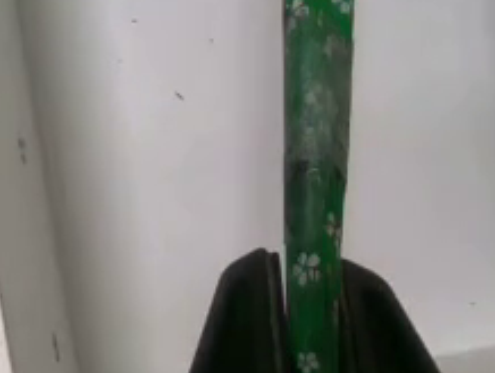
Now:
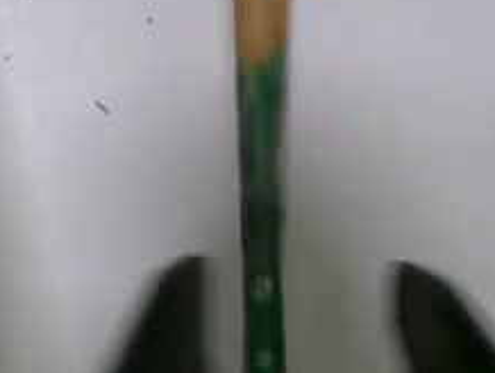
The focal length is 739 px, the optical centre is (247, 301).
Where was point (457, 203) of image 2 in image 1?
[426, 175]
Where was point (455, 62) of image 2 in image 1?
[420, 77]
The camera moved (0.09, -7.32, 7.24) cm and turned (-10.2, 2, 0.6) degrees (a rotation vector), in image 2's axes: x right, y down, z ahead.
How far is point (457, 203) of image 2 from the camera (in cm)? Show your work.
In image 1: (426, 175)
Lens distortion: small
With the camera's turn undone = (426, 175) rotated by (10.2, -2, -0.6) degrees = (405, 34)
Shift in y = 34 - 203 = -169 px
Pixels from centre = 34 - 301 = -267 px
Depth = (focal length * move down - pixels from centre * move ahead) / shift = (739 * (-7.32) - (-267) * 7.24) / (-169) = (-5409.48 - (-1933.08)) / (-169) = -3476.4 / (-169) = 20.6 cm
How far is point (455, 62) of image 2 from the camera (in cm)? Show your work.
In image 1: (420, 77)
Lens distortion: small
With the camera's turn undone = (420, 77) rotated by (10.2, -2, -0.6) degrees = (402, -76)
Shift in y = -76 - 62 = -138 px
Pixels from centre = -76 - 301 = -377 px
Depth = (focal length * move down - pixels from centre * move ahead) / shift = (739 * (-7.32) - (-377) * 7.24) / (-138) = (-5409.48 - (-2729.48)) / (-138) = -2680 / (-138) = 19.4 cm
